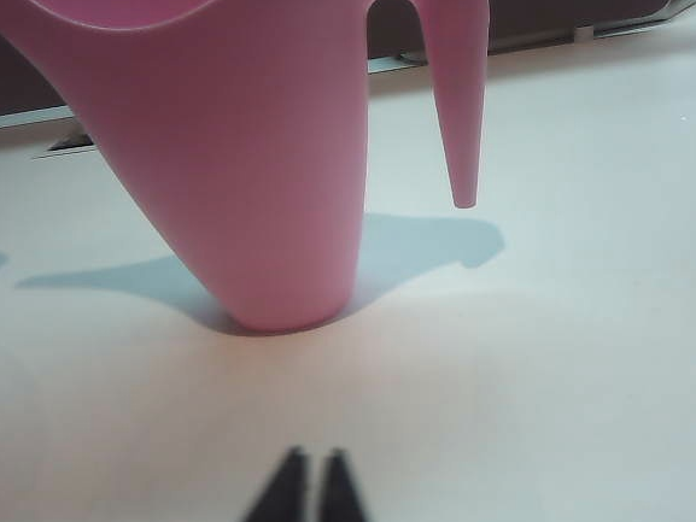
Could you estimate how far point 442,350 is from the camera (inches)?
around 11.7 in
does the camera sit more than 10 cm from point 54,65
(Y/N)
Y
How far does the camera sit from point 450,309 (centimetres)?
around 32.3 cm
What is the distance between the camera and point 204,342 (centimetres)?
around 34.2 cm
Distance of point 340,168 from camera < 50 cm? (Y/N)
Y
